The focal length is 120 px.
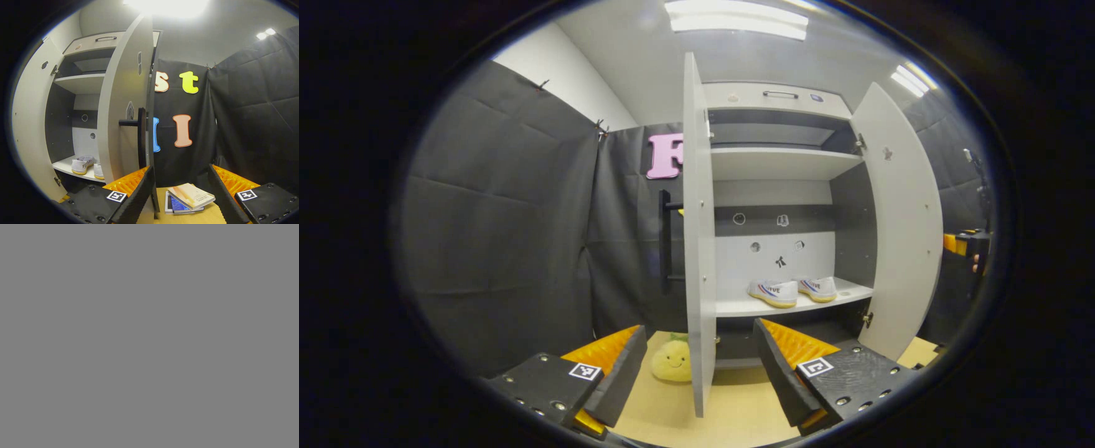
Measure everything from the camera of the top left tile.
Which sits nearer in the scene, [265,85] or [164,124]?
[265,85]

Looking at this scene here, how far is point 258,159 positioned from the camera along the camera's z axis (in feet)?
1.261

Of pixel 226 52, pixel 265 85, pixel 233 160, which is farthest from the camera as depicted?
pixel 226 52

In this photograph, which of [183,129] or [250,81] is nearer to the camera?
[250,81]

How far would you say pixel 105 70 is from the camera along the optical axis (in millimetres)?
613

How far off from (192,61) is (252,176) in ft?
4.422

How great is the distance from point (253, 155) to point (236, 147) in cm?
16.9

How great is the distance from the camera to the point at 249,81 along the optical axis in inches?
20.68

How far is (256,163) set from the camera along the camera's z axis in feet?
1.278

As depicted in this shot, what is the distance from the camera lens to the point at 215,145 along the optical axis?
0.831 metres

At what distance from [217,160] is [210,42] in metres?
1.504

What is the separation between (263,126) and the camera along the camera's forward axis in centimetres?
39.1

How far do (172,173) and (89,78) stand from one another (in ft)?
3.007

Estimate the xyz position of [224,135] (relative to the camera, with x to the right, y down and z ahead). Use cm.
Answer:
(59.0, 21.0, 75.4)

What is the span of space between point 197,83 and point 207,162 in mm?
853

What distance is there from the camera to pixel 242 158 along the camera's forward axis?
531 mm

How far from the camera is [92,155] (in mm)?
590

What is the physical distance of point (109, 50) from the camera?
17.24 inches

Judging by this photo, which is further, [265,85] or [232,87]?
[232,87]

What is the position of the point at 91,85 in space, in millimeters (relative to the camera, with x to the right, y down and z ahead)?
(-301, -149, 506)

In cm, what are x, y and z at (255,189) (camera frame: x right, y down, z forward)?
(7.6, 7.0, 3.7)

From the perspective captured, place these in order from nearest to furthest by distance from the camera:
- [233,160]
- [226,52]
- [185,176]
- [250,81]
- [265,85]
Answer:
1. [265,85]
2. [250,81]
3. [233,160]
4. [185,176]
5. [226,52]

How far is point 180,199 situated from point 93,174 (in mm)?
474
